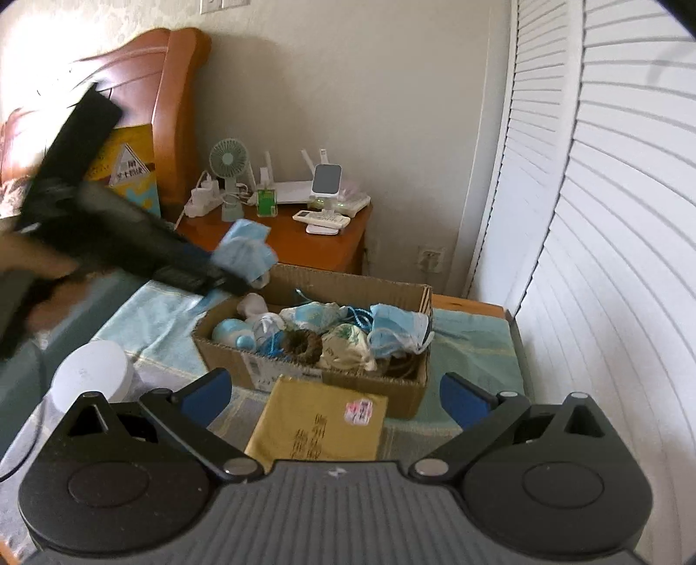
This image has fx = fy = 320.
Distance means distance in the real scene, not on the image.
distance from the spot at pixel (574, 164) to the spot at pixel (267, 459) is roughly 16.9 in
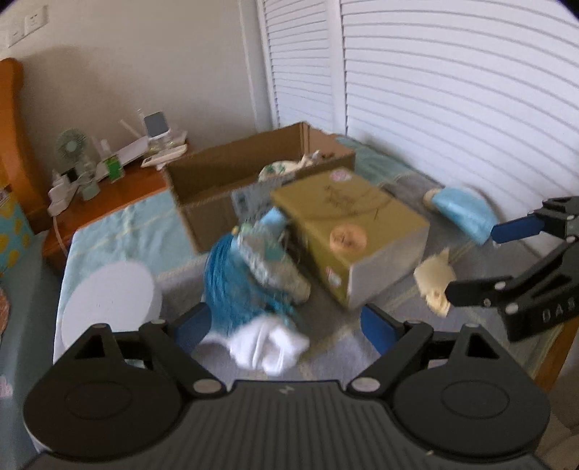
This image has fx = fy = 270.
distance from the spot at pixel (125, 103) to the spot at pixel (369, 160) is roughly 31.8 in
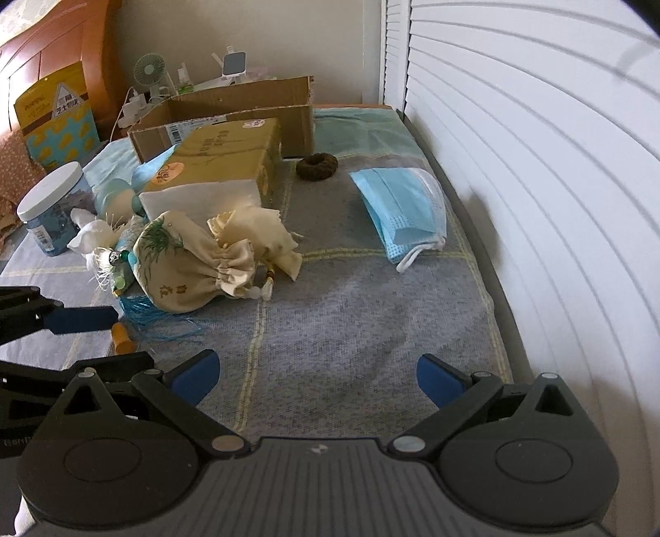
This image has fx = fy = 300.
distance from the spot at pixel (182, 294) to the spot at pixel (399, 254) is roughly 5.8 in
